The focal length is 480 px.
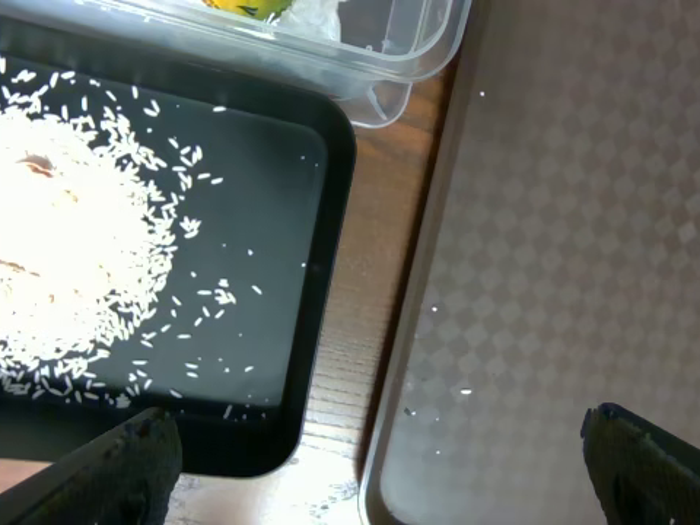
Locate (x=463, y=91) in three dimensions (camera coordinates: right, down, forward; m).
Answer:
(0.063, -0.095, 0.259)

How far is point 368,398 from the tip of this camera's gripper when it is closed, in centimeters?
18.9

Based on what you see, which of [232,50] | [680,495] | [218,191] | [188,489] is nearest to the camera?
[680,495]

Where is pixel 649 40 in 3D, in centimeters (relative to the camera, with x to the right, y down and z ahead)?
(17.7, -13.2, 26.8)

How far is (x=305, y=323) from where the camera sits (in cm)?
26.4

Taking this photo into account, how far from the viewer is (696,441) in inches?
12.18

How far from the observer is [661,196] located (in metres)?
0.28

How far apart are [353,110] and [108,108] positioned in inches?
4.78

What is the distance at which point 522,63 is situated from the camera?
26.1cm

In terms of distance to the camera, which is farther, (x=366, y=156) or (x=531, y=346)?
(x=531, y=346)

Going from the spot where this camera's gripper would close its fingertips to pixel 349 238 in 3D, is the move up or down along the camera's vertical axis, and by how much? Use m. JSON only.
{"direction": "up", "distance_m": 0.047}

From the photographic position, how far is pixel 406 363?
0.28 m

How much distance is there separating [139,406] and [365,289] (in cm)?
13.7

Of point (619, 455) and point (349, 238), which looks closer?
point (619, 455)

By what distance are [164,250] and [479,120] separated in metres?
0.18

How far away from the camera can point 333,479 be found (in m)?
0.28

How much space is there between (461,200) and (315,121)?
0.301ft

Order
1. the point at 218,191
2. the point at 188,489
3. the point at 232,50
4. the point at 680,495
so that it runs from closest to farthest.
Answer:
the point at 680,495 → the point at 232,50 → the point at 218,191 → the point at 188,489

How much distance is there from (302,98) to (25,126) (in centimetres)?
13.4

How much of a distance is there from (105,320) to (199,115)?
116 mm

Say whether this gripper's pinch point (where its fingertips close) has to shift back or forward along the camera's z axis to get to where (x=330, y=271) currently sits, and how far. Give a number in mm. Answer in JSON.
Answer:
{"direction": "forward", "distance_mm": 162}

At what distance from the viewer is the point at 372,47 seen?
0.819ft

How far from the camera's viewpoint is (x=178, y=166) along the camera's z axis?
0.25m

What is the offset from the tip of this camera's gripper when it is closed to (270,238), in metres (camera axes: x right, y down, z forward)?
(-0.047, -0.047, 0.163)

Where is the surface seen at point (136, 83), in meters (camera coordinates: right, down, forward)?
(-0.105, -0.088, 0.239)

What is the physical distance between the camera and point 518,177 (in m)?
0.27

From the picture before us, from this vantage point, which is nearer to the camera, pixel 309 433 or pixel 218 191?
pixel 218 191
